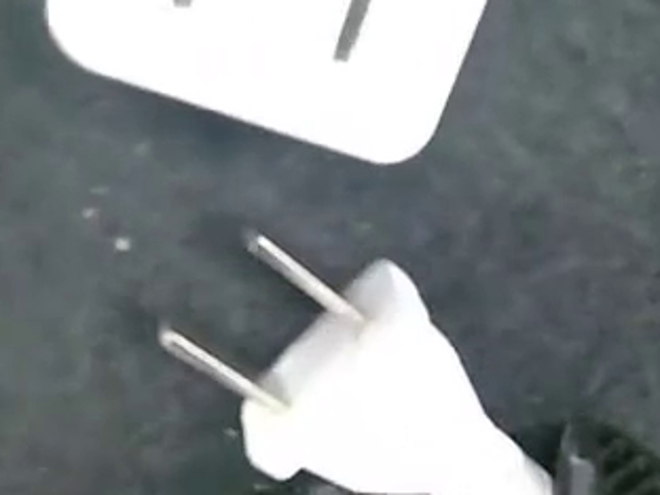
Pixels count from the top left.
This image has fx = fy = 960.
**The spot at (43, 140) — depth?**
approx. 0.094m

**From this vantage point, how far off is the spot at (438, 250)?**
approx. 0.101m

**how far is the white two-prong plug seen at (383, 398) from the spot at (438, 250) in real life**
approx. 0.017m

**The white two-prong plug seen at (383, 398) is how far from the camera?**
approx. 0.100m

